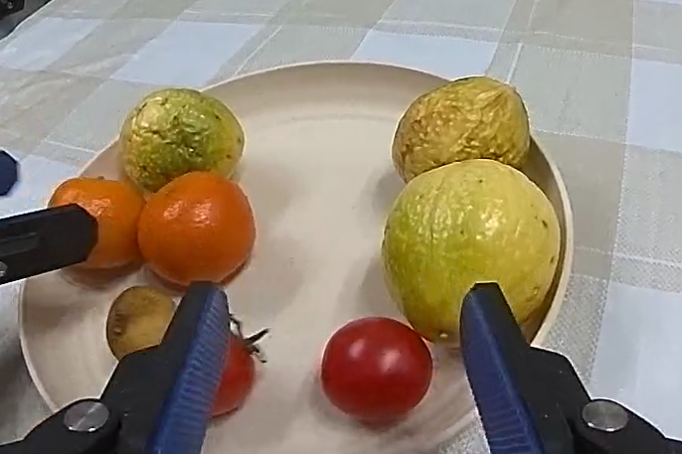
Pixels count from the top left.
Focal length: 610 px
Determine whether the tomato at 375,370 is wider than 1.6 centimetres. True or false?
True.
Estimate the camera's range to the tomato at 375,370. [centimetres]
15.6
